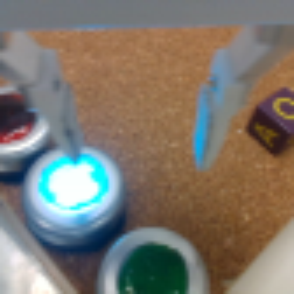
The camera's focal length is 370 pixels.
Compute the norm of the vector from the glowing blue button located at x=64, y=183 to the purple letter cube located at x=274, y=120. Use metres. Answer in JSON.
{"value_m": 0.166}
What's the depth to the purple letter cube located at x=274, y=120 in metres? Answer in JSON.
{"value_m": 0.289}
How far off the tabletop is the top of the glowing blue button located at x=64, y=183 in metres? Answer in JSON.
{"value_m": 0.045}
